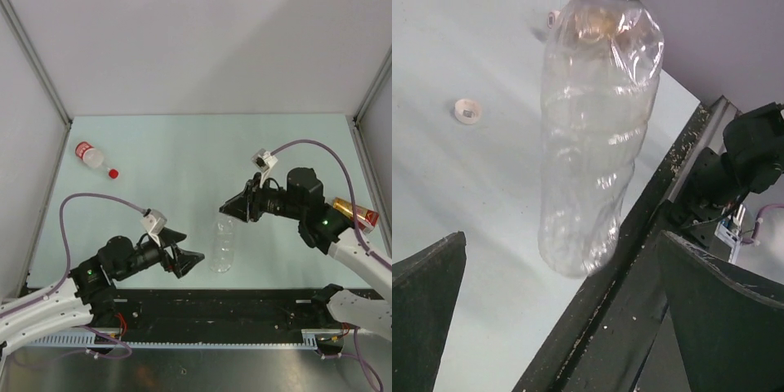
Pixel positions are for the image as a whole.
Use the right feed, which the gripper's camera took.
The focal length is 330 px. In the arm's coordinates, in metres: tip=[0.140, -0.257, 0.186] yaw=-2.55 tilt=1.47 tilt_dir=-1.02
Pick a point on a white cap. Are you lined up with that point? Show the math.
White cap: at (468, 110)
Spot straight below the gripper: (484, 324)
Error right in the picture ≈ -0.054 m
Error up in the picture ≈ 0.244 m
Picture right, in the arm's axes = (cos(yaw), sin(yaw)) = (cos(-2.55), sin(-2.55)) = (-0.830, -0.558)
Picture up, in the arm's axes = (-sin(yaw), cos(yaw)) = (0.558, -0.830)
Move = error right * picture right + error up * picture up = -0.054 * (-0.830, -0.558) + 0.244 * (0.558, -0.830) = (0.181, -0.172) m
Goal = tip + move = (0.140, -0.257) + (0.181, -0.172) = (0.321, -0.429) m
Length of the move = sqrt(0.181^2 + (-0.172)^2) = 0.250 m
Lined up (within 0.02 m)? 0.250 >= 0.02, so no
